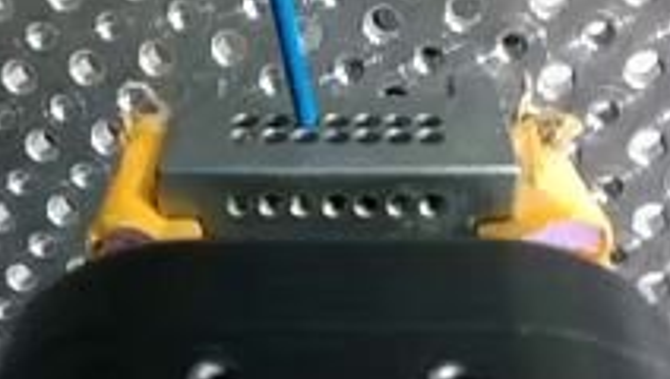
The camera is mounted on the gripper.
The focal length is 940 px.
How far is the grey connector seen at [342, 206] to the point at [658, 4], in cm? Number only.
12.9
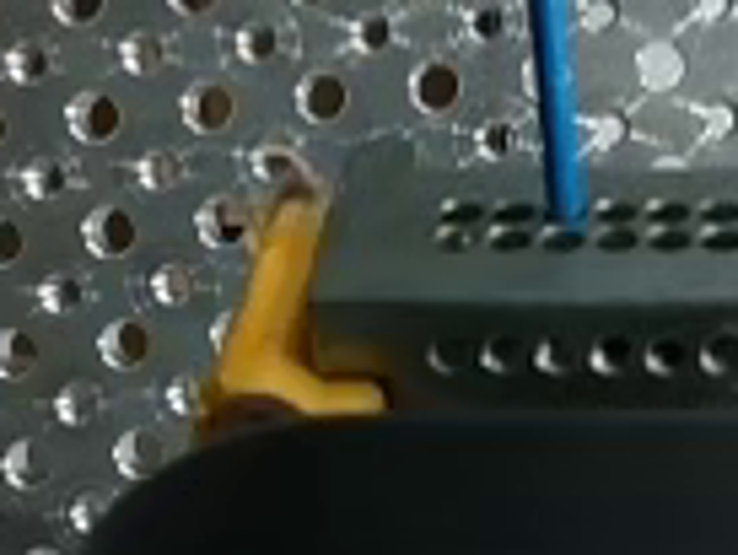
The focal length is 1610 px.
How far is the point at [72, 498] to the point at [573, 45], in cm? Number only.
12.2
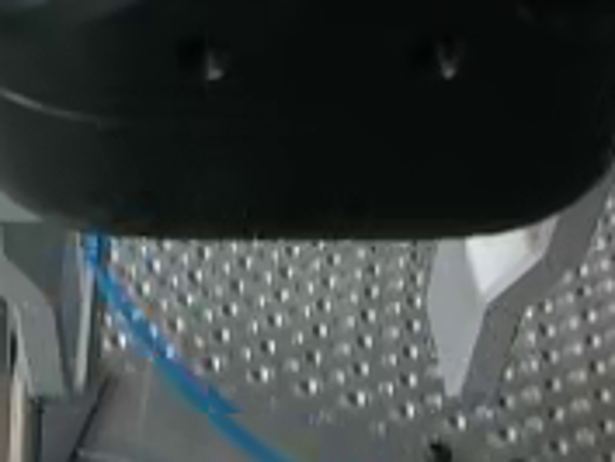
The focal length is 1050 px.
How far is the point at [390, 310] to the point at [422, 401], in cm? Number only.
6.4
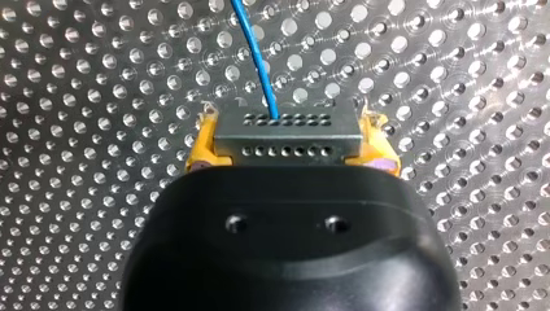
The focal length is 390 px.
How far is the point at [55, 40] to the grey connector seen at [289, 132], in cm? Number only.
21.0
